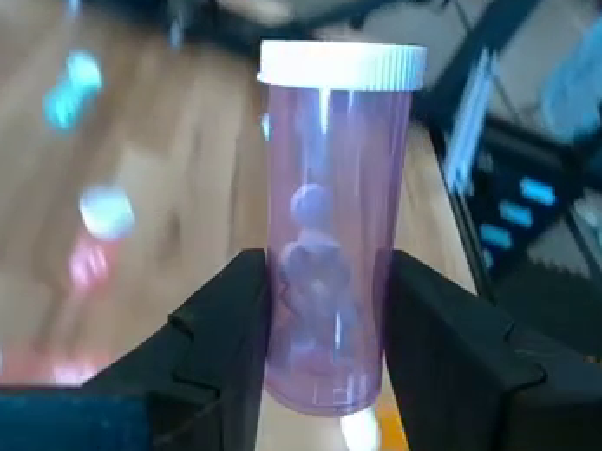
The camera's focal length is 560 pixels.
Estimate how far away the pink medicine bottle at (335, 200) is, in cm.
9.4
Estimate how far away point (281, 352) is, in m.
0.098
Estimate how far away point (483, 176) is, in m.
0.696
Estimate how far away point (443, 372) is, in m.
0.074
